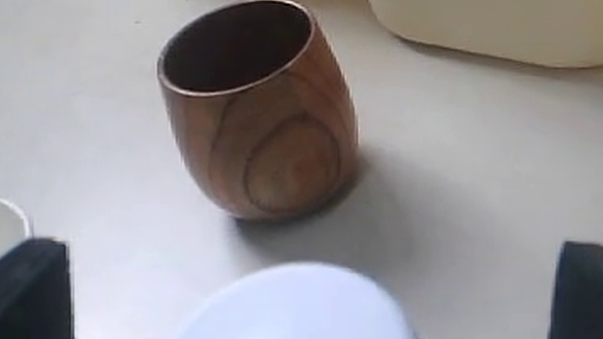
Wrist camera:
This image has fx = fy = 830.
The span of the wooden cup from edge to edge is 7.0 centimetres.
